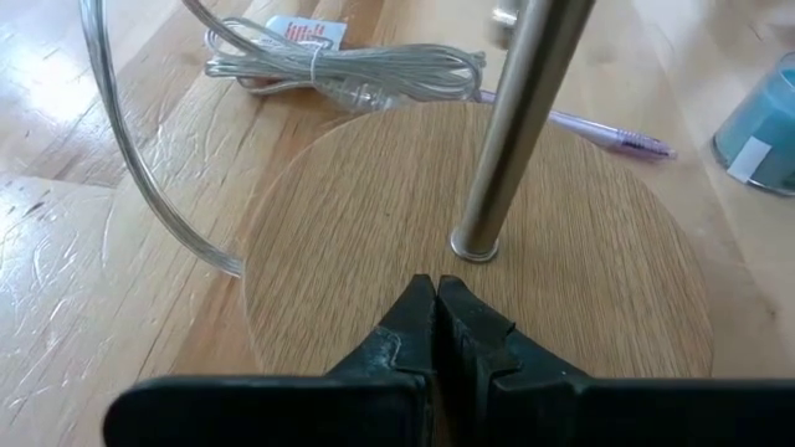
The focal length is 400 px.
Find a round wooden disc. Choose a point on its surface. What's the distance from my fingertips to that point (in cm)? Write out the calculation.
Where the fingertips would meet: pixel (437, 296), depth ≈ 11.0 cm
Round wooden disc: pixel (591, 277), depth ≈ 12.1 cm
Ahead = object depth - fingertip depth = 12.1 - 11.0 = 1.1 cm
Right of the fingertips ≈ 4.8 cm
Down from the fingertips ≈ -0.4 cm
Total distance = √(ahead² + right² + down²) = √(1.1² + 4.8² + (-0.4)²) = 4.9 cm
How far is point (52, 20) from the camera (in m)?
0.228
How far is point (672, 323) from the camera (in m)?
0.115
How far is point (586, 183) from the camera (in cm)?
14.3
